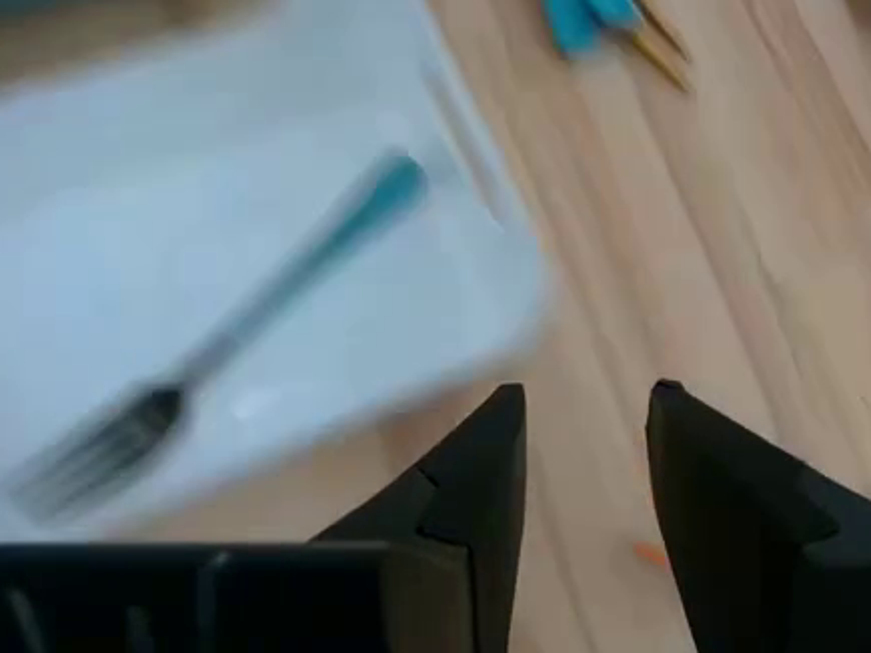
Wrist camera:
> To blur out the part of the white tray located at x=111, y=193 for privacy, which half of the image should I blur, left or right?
left
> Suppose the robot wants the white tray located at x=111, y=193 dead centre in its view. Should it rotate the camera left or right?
left
